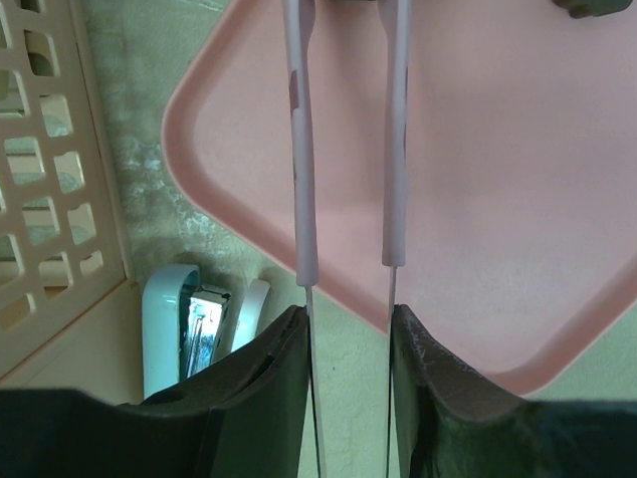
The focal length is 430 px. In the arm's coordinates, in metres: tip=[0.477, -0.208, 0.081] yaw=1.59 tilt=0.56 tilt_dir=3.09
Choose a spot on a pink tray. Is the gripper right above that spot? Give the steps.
Pink tray: pixel (603, 126)
Going straight down, the gripper lands at: (351, 260)
Error right in the image ~ 0.111 m
Error up in the image ~ 0.063 m
Image right, in the arm's axes = (cos(yaw), sin(yaw)) = (cos(1.59), sin(1.59)) = (-0.019, 1.000)
Image up, in the arm's axes = (-sin(yaw), cos(yaw)) = (-1.000, -0.019)
Move = error right * image right + error up * image up = 0.111 * (-0.019, 1.000) + 0.063 * (-1.000, -0.019) = (-0.065, 0.110) m
Target = tip + move = (0.477, -0.208) + (-0.065, 0.110) = (0.412, -0.098) m
Length of the move = sqrt((-0.065)**2 + 0.110**2) = 0.128 m
Lined up (within 0.02 m)? 0.128 >= 0.02, so no
